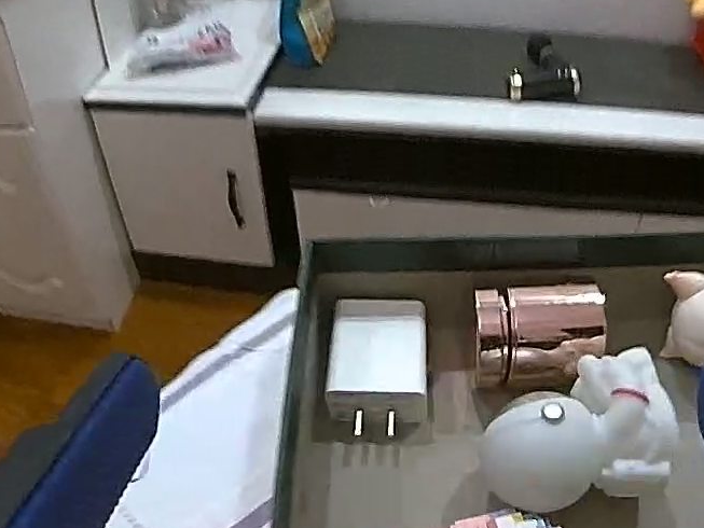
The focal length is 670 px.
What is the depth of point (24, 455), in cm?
7.3
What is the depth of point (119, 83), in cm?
104.8
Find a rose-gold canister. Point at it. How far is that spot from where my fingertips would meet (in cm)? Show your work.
Where the fingertips would meet: at (421, 340), depth ≈ 13.1 cm
Rose-gold canister: at (530, 334), depth ≈ 25.1 cm
Forward = object depth - fingertip depth = 25.1 - 13.1 = 12.0 cm
Right of the fingertips ≈ 4.2 cm
Down from the fingertips ≈ 3.0 cm
Distance = √(forward² + right² + down²) = √(12.0² + 4.2² + 3.0²) = 13.1 cm
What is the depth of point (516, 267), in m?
0.280
